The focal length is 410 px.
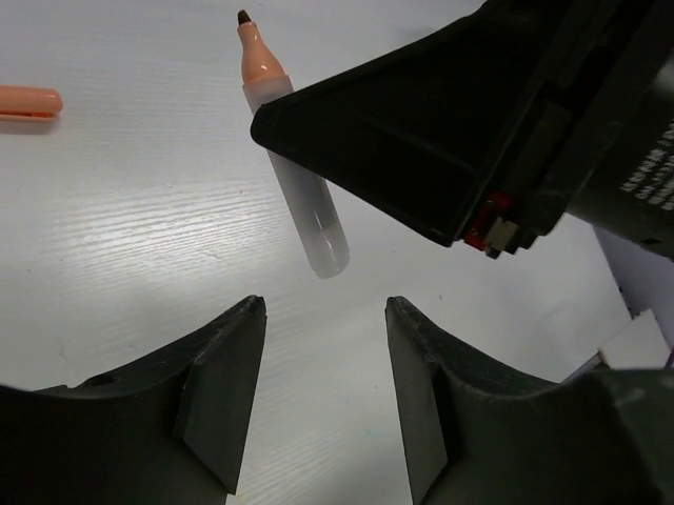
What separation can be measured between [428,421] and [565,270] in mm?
538

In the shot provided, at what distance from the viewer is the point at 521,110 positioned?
109mm

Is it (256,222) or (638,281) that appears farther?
(638,281)

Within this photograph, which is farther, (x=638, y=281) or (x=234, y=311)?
(x=638, y=281)

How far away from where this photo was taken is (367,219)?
0.372 m

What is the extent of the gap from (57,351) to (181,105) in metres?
0.187

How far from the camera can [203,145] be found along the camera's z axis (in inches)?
12.00

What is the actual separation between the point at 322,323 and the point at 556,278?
1.164ft

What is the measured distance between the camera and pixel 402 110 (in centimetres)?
12.8

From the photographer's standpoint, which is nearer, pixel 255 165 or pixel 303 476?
pixel 303 476

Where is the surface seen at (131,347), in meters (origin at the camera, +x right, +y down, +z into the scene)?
(-0.123, 0.053, 0.241)

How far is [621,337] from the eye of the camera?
1.847 feet

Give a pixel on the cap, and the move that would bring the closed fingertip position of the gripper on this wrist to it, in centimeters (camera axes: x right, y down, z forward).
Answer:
[26, 102], offset (-17.3, -10.5, 8.3)

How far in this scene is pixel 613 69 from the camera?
0.328ft

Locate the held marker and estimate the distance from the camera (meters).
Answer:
(300, 189), 0.157 meters

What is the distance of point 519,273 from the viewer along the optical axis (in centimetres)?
48.1

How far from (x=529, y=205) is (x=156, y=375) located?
0.103 metres

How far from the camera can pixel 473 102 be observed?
0.120 m

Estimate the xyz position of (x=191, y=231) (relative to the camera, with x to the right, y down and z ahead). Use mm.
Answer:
(-102, -18, 281)
